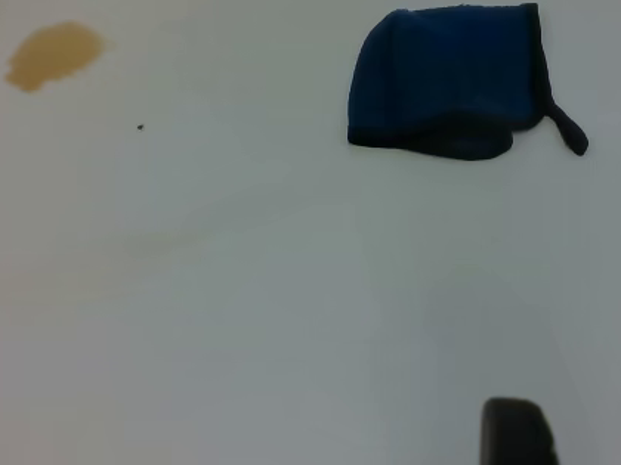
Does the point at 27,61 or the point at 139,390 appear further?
the point at 27,61

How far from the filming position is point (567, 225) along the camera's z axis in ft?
1.810

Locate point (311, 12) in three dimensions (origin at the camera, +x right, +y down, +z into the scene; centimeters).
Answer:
(0.1, -16.1, 65.4)

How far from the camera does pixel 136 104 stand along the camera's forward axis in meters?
0.616

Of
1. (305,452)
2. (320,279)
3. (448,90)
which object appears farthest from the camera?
(448,90)

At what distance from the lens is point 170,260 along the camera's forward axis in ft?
1.812

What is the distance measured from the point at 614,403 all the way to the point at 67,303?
31.8 centimetres

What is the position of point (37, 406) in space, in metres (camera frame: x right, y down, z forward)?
(-0.150, 0.096, 0.509)

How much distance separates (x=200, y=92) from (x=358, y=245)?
6.42 inches

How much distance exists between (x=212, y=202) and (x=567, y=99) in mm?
248

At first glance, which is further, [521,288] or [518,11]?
[518,11]

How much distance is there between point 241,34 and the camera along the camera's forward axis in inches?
25.40

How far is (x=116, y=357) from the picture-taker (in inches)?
20.52

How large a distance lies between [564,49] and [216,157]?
255 millimetres

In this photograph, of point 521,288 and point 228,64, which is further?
point 228,64

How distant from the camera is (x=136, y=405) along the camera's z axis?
0.506 metres

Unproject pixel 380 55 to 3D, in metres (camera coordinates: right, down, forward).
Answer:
(0.049, -0.124, 0.622)

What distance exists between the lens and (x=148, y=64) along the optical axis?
2.083ft

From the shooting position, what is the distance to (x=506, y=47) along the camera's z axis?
61.6 cm

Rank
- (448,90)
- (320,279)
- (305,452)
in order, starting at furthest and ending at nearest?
(448,90), (320,279), (305,452)

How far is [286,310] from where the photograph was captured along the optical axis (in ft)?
1.741

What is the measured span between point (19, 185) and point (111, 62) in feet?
0.367

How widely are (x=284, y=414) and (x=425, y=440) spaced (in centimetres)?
7.8
